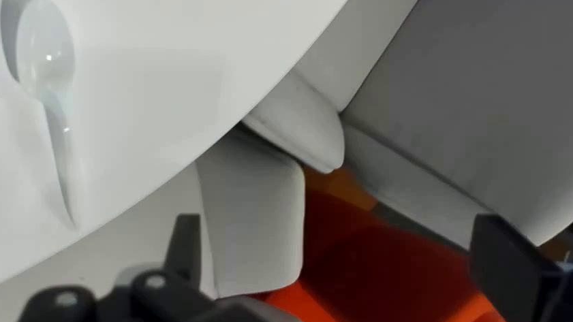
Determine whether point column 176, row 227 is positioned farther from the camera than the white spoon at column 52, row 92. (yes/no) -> no
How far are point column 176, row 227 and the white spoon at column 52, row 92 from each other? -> 6.2 inches
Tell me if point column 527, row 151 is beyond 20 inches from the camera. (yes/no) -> yes
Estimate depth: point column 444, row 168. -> 33.4 inches
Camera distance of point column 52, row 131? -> 10.5 inches
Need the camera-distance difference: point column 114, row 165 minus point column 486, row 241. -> 6.1 inches
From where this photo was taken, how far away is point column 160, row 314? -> 4.0 inches
